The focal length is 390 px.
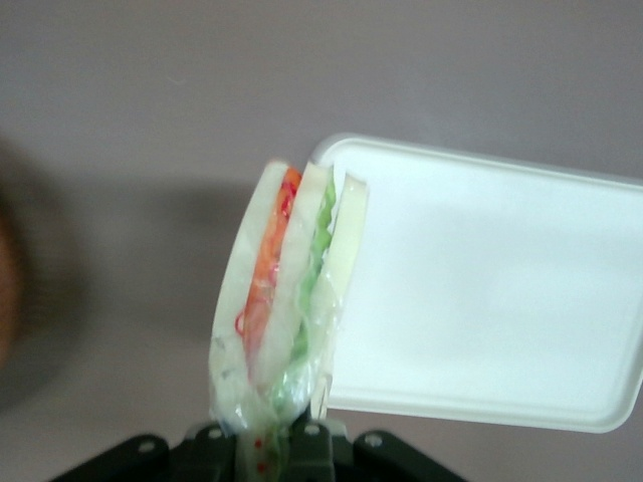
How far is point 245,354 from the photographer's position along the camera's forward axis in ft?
0.425

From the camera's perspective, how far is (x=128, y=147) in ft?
1.129

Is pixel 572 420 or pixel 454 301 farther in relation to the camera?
pixel 572 420

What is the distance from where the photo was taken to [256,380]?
0.411 ft

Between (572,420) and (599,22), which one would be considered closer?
(599,22)

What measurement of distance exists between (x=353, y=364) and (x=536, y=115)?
0.977 feet

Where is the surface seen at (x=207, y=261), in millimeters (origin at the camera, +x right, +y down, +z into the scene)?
(-110, 15, 367)

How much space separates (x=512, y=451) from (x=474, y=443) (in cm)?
4.6

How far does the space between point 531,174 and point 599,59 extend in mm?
118

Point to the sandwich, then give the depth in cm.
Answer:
(286, 300), 13.6 cm

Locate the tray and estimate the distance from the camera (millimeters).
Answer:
(502, 300), 396 millimeters

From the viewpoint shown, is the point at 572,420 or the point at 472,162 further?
the point at 572,420

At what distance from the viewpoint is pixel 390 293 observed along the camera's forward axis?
1.262 feet

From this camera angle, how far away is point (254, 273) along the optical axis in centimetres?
14.1

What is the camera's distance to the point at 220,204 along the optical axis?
359mm

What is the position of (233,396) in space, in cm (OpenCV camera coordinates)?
(-2.9, 4.8, 12.4)

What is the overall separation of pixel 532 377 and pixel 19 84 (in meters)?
0.562

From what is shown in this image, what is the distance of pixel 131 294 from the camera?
36.6 centimetres

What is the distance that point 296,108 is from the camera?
1.145 feet
